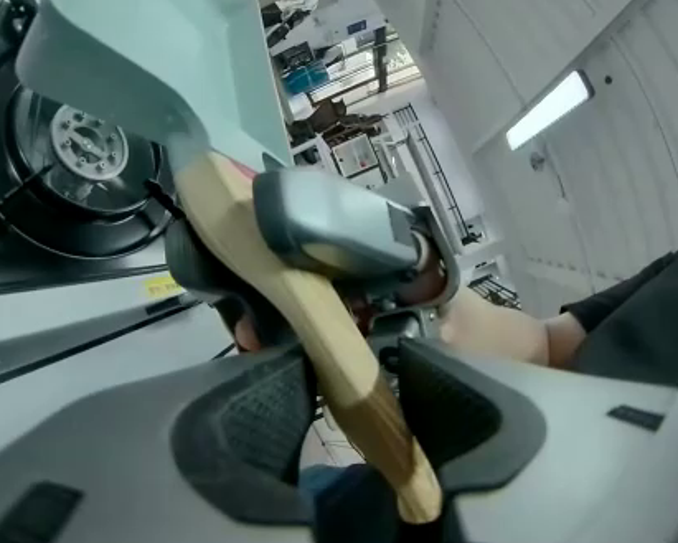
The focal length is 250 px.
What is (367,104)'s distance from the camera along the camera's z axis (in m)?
4.020

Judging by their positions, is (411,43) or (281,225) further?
(411,43)

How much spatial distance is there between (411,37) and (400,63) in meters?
0.754

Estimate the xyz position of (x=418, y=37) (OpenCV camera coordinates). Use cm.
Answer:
(117.8, -349.2, 261.7)

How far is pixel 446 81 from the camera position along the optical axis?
2.948m

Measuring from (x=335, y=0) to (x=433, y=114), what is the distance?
8.957 ft

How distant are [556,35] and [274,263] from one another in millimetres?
2553

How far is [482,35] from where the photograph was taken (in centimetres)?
164.7

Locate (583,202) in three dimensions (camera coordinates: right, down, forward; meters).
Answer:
(2.324, -0.558, 1.692)

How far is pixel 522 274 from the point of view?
3.487 meters

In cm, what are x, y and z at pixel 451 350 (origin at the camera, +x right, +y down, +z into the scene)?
(3.9, 2.9, 8.3)

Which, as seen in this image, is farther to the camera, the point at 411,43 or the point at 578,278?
the point at 411,43

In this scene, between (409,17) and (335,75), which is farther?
(335,75)

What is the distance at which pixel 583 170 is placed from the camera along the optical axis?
151.7 cm

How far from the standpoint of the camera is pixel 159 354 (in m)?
0.238

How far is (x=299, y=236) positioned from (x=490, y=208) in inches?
162.92

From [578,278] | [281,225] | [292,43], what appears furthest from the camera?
[292,43]

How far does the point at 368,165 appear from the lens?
2.531 metres

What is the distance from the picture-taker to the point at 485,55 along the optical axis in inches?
72.07

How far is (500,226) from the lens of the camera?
3.375 m

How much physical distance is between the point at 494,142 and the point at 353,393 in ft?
12.397

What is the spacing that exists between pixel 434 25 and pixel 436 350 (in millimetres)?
4257

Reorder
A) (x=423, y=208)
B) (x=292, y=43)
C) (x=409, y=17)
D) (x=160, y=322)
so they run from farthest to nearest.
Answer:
(x=292, y=43) → (x=409, y=17) → (x=160, y=322) → (x=423, y=208)
